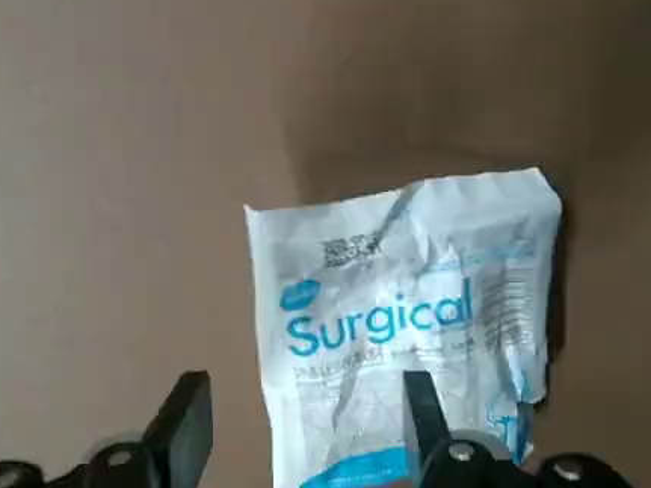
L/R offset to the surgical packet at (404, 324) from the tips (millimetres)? 26 millimetres right.
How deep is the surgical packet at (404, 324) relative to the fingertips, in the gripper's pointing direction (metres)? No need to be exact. About 0.01 metres.
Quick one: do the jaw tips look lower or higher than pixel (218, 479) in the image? Higher.
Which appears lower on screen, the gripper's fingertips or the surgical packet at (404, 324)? The gripper's fingertips.
